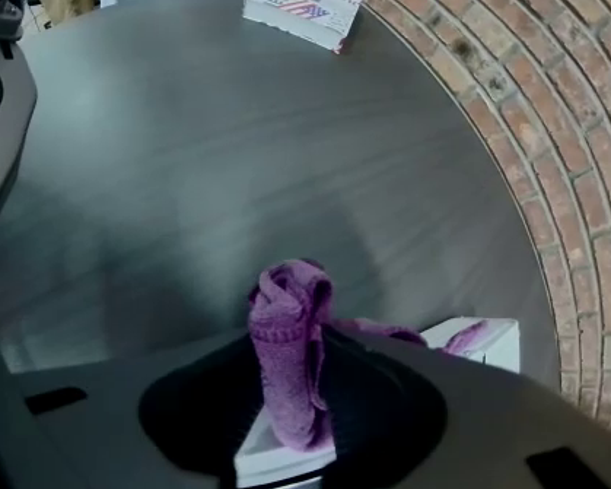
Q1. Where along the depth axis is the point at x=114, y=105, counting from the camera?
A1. 159 mm

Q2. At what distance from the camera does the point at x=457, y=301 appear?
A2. 246 mm

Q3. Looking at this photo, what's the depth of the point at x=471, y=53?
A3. 278 mm

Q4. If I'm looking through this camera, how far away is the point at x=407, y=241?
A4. 236 mm

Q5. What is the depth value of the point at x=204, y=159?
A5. 182 mm

